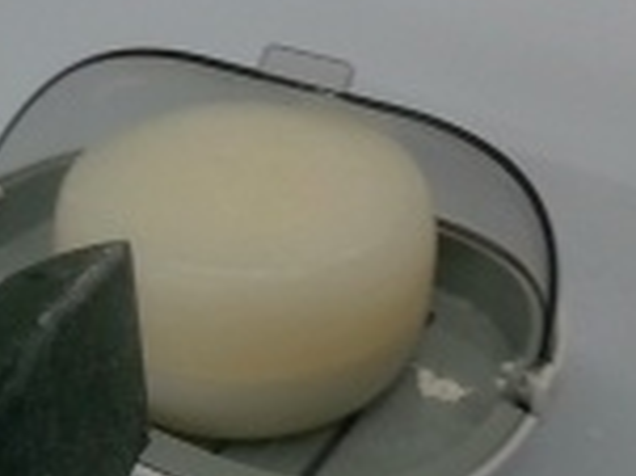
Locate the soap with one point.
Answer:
[246, 263]

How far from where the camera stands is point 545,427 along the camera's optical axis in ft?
0.624

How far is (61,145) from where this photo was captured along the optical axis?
0.646ft

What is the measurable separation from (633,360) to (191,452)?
9.6cm

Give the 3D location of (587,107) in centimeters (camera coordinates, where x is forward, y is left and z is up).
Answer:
(23.2, -7.0, 3.4)

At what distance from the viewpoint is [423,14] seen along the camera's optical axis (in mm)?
265

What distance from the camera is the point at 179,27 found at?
0.943 ft

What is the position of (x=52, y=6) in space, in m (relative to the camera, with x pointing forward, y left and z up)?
(0.308, 0.084, 0.075)

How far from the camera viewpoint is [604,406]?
189 millimetres

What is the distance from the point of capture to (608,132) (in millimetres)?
226

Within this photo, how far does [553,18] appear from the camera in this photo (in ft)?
0.823

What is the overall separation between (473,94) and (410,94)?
0.017m

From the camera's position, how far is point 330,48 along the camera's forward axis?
0.873 ft
